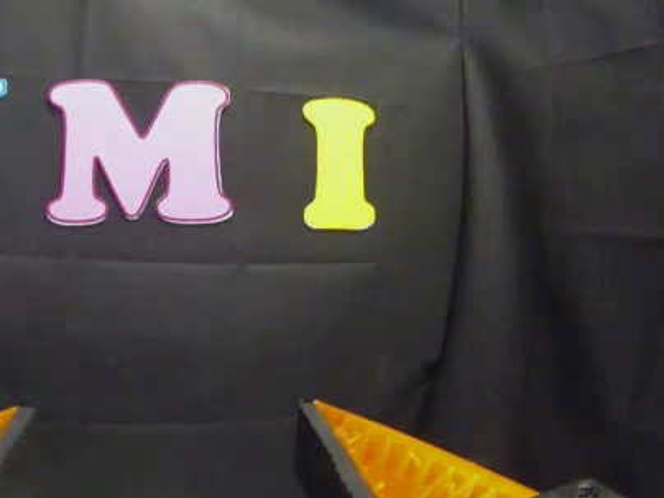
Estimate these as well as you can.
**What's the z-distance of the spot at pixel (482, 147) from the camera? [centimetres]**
122.9

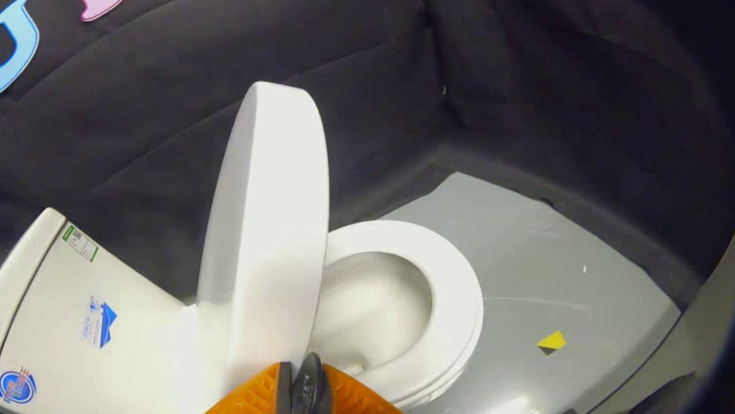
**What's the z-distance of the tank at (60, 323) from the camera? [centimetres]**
21.0

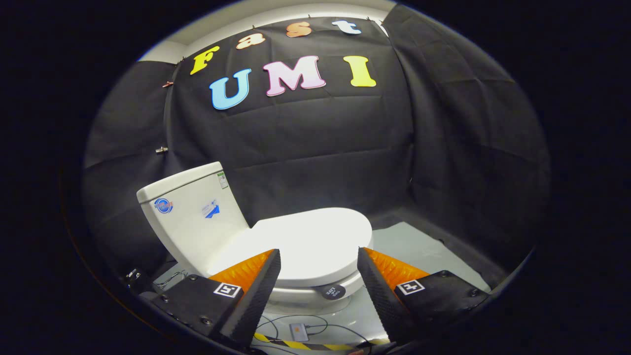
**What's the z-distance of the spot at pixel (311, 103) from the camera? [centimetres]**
80.8

